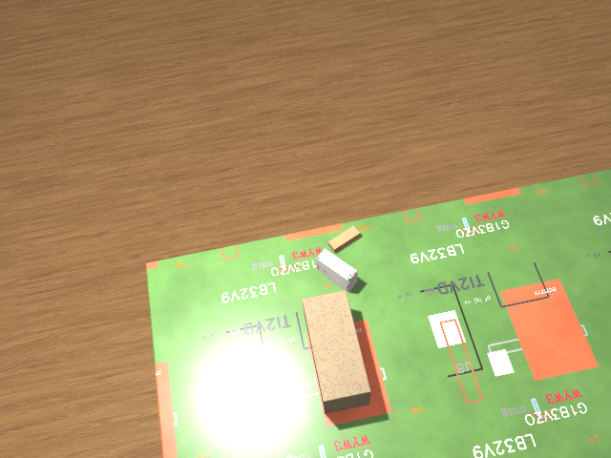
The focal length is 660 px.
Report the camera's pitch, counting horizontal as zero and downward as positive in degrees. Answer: 60 deg
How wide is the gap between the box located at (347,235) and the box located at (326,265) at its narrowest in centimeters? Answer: 1.9 cm
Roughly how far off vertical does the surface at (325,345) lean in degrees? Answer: 90 deg
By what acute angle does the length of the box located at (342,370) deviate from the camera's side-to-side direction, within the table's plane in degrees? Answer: 79 deg
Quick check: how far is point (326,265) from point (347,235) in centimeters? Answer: 8.1 cm
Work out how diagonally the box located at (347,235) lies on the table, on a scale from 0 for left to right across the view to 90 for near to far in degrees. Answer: 35 deg
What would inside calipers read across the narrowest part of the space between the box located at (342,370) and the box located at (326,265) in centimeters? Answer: 2.5 cm
